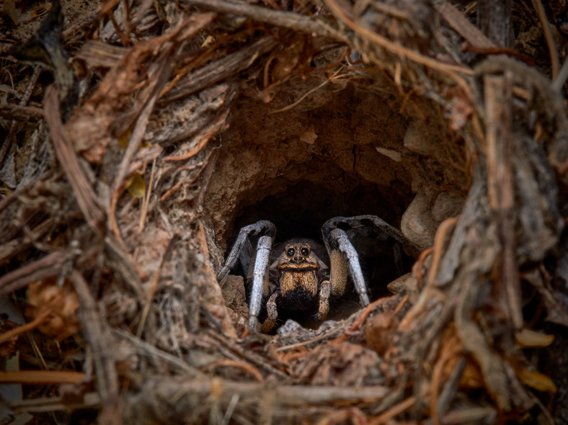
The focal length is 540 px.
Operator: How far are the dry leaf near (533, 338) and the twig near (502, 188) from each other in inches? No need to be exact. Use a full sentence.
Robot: As the crow flies, the dry leaf near (533, 338) to the twig near (502, 188) is 1 in.
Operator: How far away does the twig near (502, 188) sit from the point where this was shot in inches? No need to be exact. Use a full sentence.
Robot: As far as I can tell, the twig near (502, 188) is 3 in from the camera.
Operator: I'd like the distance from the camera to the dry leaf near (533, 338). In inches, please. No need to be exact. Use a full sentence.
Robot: The camera depth at the dry leaf near (533, 338) is 3 in.
